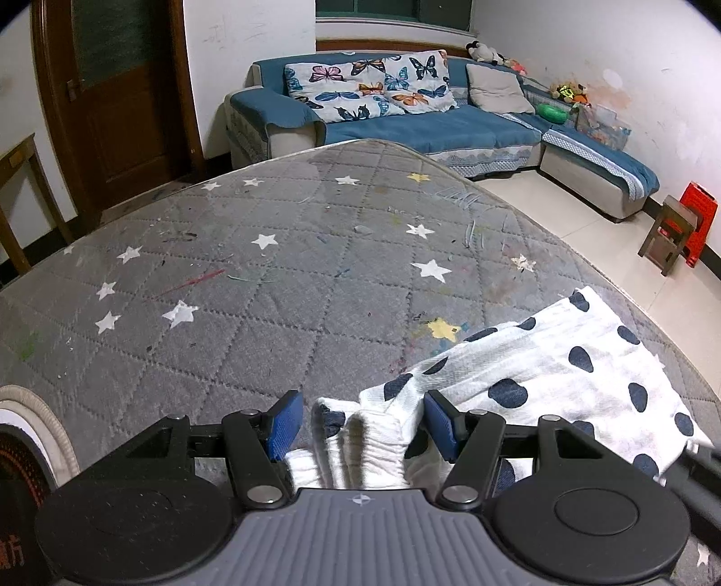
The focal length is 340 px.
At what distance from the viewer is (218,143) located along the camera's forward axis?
1.691 meters

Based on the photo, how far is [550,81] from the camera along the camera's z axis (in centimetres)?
203.5

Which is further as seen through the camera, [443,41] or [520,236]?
[443,41]

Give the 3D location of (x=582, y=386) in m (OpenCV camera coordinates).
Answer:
(0.127, 0.039, 0.161)

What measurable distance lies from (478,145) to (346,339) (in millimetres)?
1806

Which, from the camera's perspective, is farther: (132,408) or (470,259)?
(470,259)

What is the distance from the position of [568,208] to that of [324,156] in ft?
6.385

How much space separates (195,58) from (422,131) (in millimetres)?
1324

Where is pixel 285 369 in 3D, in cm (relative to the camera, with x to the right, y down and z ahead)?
(-4.7, 3.1, 19.9)

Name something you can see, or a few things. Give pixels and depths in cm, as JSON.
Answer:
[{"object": "grey quilted star-print mattress", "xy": [280, 271], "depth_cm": 25.6}]

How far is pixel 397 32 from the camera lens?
1.989 metres

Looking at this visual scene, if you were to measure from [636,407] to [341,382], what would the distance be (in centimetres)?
18.9

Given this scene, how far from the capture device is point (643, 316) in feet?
0.776

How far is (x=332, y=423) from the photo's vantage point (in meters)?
0.140

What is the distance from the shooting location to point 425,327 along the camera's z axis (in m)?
0.223

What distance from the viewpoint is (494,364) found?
0.162 meters

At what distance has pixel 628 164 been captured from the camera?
1.589 metres
